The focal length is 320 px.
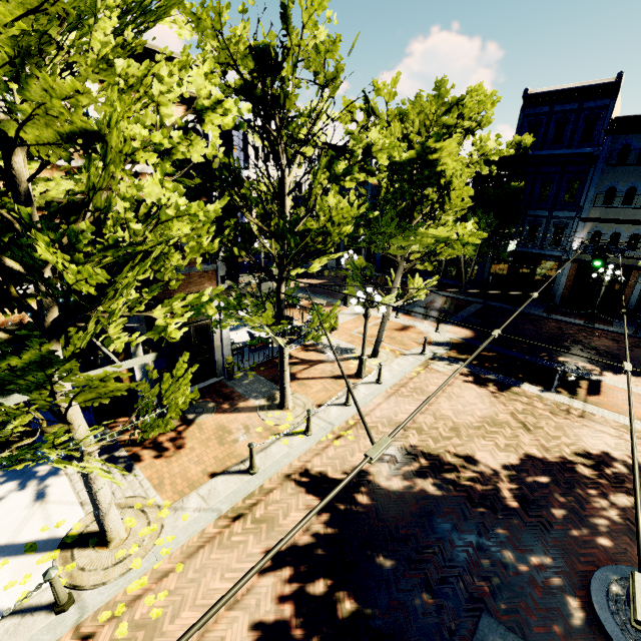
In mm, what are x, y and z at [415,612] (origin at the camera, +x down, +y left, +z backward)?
(5074, -1645, -5570)

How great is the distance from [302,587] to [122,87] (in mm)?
8178

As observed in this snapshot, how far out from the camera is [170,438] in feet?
29.9

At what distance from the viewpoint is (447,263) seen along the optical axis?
1180 inches

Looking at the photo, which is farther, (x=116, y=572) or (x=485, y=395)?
(x=485, y=395)

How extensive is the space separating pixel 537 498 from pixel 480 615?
11.6ft

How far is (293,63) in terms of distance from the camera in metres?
5.49

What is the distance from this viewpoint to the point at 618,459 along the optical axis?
927 cm

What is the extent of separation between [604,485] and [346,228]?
9.41 meters

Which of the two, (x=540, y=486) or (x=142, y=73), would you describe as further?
(x=540, y=486)

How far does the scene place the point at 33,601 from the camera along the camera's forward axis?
17.6ft

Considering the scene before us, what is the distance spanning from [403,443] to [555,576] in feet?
13.5

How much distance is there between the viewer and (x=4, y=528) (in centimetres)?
649

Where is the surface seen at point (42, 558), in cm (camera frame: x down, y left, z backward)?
(442, 516, -595)

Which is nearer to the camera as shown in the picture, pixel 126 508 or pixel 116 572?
pixel 116 572

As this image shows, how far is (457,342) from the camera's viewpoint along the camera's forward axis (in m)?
16.8

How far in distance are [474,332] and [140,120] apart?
18.4 m

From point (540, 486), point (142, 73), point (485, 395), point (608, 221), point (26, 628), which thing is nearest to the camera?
point (142, 73)

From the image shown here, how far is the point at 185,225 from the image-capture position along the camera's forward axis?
369 cm

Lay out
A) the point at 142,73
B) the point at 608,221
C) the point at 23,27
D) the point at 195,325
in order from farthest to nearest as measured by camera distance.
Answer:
1. the point at 608,221
2. the point at 195,325
3. the point at 142,73
4. the point at 23,27

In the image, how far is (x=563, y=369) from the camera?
14.4m

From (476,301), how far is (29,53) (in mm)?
25292

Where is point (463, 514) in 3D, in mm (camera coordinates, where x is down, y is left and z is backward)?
(4471, -3293, -7395)
